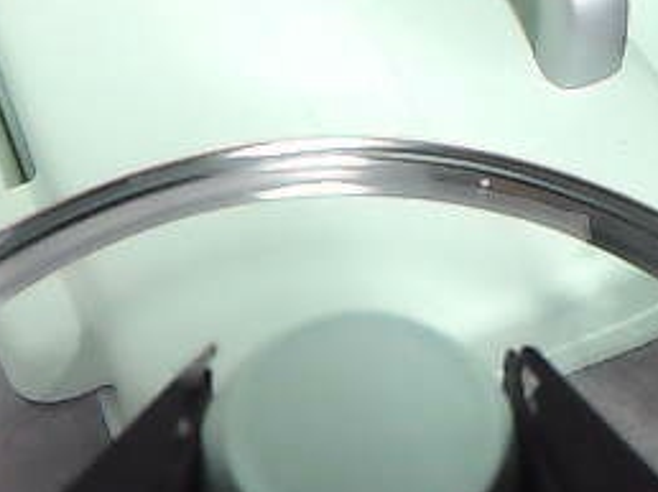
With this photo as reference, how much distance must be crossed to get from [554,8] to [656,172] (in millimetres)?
50

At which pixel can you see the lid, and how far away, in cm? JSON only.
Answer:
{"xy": [368, 274], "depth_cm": 28.4}

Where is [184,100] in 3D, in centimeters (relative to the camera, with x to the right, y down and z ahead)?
(-3.8, -3.9, 30.6)

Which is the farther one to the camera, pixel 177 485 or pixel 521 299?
pixel 521 299

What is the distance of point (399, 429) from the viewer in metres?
0.108

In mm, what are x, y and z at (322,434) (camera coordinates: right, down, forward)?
(-1, 17, 108)

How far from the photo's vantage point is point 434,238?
288 millimetres

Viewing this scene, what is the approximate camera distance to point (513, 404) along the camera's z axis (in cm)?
10.7

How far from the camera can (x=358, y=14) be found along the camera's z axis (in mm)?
321

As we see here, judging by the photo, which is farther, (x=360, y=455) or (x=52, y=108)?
(x=52, y=108)

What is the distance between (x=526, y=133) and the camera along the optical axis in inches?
11.88

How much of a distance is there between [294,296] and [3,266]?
0.360 ft

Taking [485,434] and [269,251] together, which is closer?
[485,434]

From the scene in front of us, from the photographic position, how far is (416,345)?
115mm

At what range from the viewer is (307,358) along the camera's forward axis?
114 millimetres

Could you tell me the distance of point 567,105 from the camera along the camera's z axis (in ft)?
1.004

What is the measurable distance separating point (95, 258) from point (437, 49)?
10.9 cm

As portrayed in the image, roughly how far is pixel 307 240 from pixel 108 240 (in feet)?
0.343
